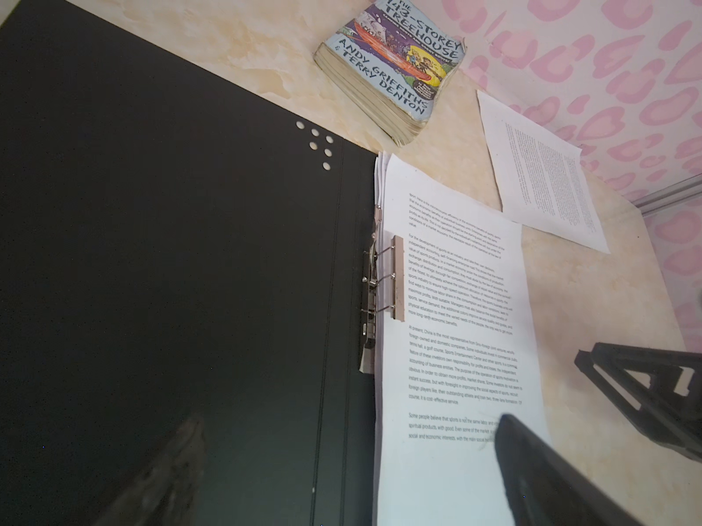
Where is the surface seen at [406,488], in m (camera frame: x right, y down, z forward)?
(0.040, 0.150, 0.211)

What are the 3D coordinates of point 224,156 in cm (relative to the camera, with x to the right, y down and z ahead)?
(-9.6, -7.5, 22.2)

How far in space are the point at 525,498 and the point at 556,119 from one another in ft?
2.179

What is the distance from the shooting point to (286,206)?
235mm

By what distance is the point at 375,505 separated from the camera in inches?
7.70

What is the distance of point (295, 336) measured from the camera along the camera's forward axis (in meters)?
0.207

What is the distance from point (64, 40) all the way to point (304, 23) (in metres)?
0.214

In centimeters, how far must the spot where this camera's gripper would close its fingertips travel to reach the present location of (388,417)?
13.7

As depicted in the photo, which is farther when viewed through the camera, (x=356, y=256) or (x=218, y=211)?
(x=356, y=256)

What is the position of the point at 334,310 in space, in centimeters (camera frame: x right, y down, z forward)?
(-1.3, 3.5, 22.8)

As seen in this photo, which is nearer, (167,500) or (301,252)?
(167,500)

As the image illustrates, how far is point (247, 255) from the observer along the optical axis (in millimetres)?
208

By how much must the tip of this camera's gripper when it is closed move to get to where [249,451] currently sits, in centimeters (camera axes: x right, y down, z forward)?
(-5.8, 5.3, 7.9)

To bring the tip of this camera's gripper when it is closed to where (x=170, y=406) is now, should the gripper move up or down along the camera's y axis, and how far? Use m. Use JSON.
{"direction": "down", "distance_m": 0.024}

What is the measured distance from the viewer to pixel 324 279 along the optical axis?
0.231m

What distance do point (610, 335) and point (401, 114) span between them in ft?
1.399

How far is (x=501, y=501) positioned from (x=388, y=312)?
177 mm

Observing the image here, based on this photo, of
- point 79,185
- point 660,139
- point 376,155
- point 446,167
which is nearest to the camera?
point 79,185

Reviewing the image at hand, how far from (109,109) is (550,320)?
47.3 cm

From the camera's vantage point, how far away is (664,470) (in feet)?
1.280

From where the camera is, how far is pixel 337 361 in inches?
8.53

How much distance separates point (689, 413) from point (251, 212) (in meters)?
0.347

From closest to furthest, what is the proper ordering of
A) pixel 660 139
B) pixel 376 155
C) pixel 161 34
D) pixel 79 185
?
pixel 79 185 < pixel 161 34 < pixel 376 155 < pixel 660 139

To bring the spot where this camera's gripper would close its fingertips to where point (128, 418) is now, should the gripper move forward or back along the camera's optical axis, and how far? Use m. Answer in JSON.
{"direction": "forward", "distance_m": 0.058}

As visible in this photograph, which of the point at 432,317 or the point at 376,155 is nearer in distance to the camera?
the point at 432,317

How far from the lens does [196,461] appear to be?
0.089 meters

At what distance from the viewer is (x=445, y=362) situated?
0.263m
